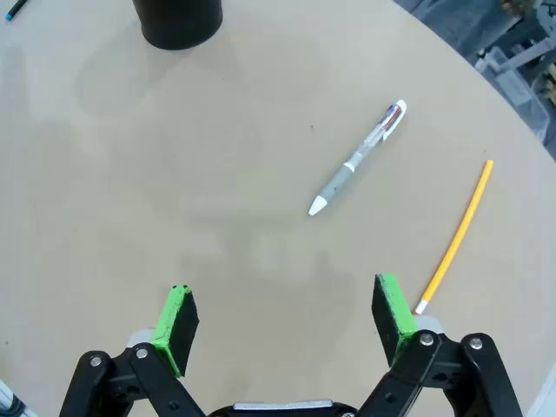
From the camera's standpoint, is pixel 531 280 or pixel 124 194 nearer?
pixel 124 194

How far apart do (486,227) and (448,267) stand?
6.9 centimetres

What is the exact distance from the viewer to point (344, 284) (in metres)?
0.257

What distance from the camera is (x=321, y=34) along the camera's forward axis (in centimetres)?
27.6

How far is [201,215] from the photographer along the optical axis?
0.803 feet

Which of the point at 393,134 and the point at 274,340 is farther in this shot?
the point at 393,134

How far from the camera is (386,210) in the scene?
268 millimetres

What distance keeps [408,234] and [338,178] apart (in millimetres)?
85

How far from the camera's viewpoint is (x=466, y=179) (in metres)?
0.285

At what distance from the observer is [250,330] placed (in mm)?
243

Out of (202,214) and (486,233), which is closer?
(202,214)

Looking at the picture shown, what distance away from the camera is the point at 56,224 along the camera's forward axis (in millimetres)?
225

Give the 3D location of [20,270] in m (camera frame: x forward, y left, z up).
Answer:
(0.215, 0.235, -0.050)

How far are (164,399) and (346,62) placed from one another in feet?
0.987

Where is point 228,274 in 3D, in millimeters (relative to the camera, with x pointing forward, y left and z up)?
(244, 39, -46)

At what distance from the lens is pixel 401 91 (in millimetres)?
283

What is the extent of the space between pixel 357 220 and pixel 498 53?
178.0 cm
